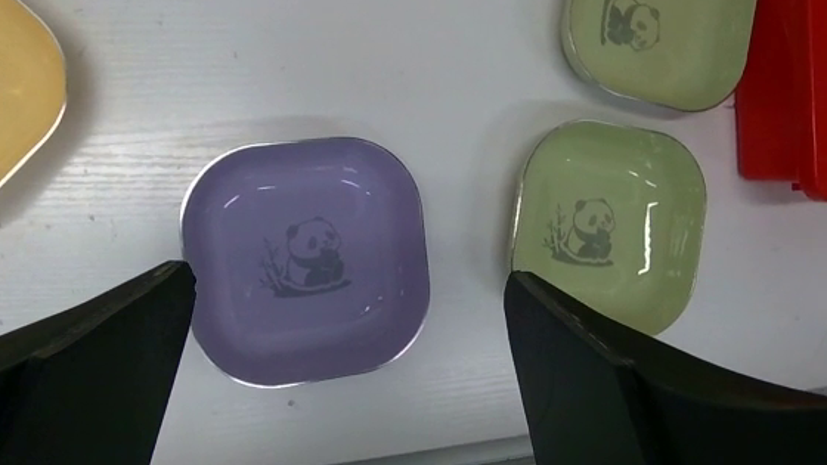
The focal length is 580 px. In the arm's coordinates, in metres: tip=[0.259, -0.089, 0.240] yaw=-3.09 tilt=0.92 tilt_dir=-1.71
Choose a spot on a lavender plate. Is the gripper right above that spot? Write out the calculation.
Lavender plate: at (304, 233)
Where the gripper would land: (277, 243)
Gap right in the picture ~ 0.017 m
Gap up in the picture ~ 0.006 m
Picture right, in the arm's axes = (cos(yaw), sin(yaw)) = (cos(-3.09), sin(-3.09)) = (-0.999, -0.052)
Picture up, in the arm's axes = (-sin(yaw), cos(yaw)) = (0.052, -0.999)
Move = gap right * picture right + gap up * picture up = 0.017 * (-0.999, -0.052) + 0.006 * (0.052, -0.999) = (-0.017, -0.007) m
Target = tip + move = (0.259, -0.089) + (-0.017, -0.007) = (0.242, -0.096) m
Distance to move = sqrt((-0.017)**2 + (-0.007)**2) = 0.018 m
Lined up (within 0.02 m)? 0.018 < 0.02, so yes
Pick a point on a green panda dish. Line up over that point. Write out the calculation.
Green panda dish: at (613, 197)
Where the gripper would land: (277, 243)
Gap right in the picture ~ 0.241 m
Gap up in the picture ~ 0.034 m
Picture right, in the arm's axes = (cos(yaw), sin(yaw)) = (cos(-3.09), sin(-3.09)) = (-0.999, -0.052)
Picture up, in the arm's axes = (-sin(yaw), cos(yaw)) = (0.052, -0.999)
Move = gap right * picture right + gap up * picture up = 0.241 * (-0.999, -0.052) + 0.034 * (0.052, -0.999) = (-0.239, -0.046) m
Target = tip + move = (0.259, -0.089) + (-0.239, -0.046) = (0.020, -0.135) m
Distance to move = sqrt((-0.239)**2 + (-0.046)**2) = 0.243 m
Already lined up (within 0.02 m)? 0.243 >= 0.02, so no
